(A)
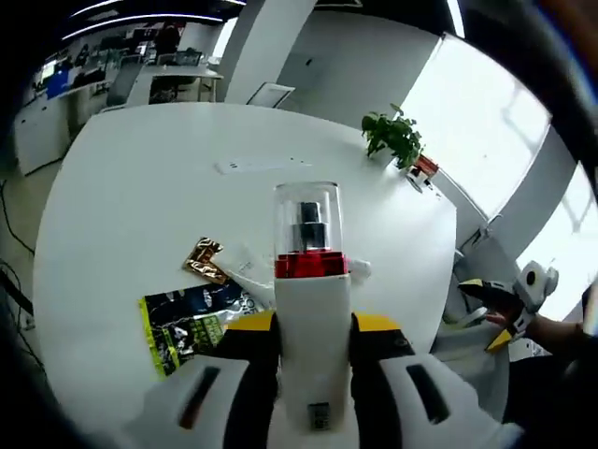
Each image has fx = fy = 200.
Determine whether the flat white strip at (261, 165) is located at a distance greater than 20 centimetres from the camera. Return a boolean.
True
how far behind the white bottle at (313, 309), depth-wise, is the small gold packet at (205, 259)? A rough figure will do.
17 centimetres.
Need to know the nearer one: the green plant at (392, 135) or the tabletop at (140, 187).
The tabletop.
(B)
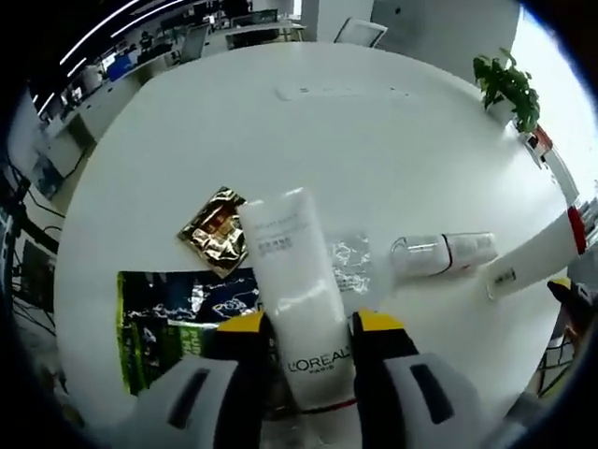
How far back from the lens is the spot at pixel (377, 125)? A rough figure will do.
24 centimetres.
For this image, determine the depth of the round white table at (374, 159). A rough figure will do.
20 centimetres.
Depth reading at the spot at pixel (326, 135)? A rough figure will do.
22 centimetres.
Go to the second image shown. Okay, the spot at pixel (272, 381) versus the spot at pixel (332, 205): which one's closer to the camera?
The spot at pixel (272, 381).
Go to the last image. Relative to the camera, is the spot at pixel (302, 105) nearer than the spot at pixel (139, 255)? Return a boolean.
False
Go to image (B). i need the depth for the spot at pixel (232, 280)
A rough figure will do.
13 centimetres.
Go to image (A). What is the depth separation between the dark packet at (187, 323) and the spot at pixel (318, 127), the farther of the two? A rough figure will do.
87 centimetres.
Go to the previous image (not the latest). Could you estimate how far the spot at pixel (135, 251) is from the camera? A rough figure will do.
21 centimetres.
